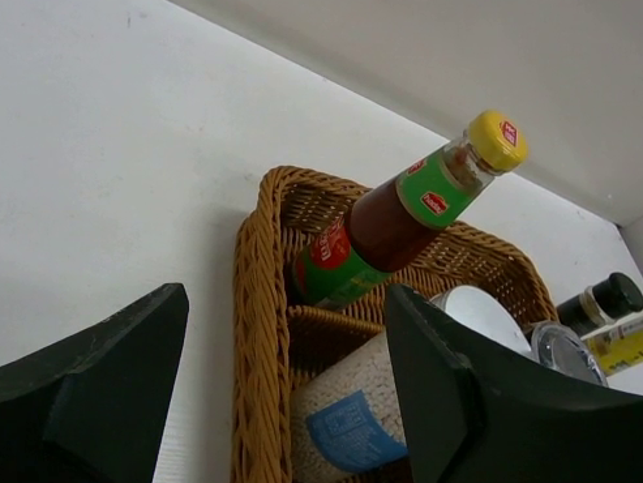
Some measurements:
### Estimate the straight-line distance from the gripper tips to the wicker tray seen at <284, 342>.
14.5 cm

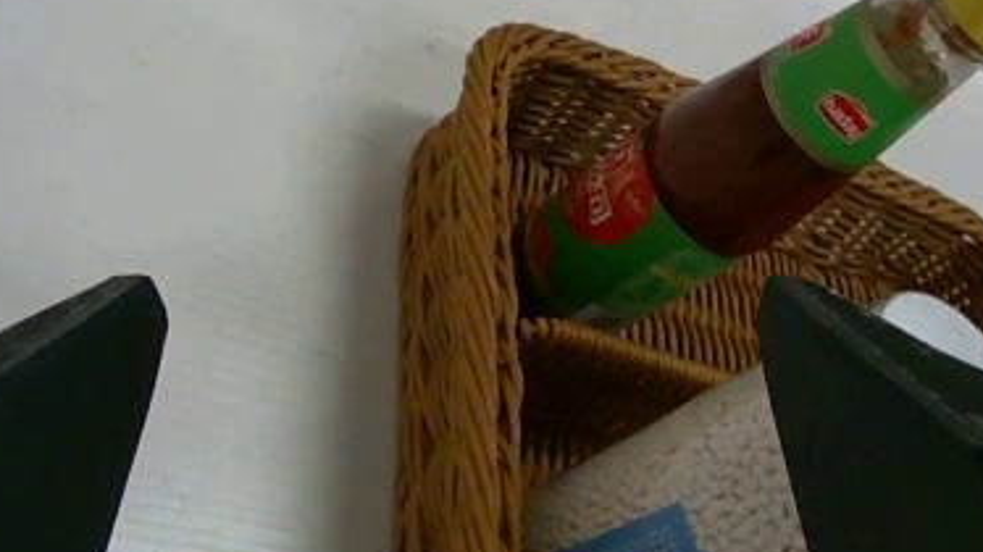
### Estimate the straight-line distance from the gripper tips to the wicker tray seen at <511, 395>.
13.2 cm

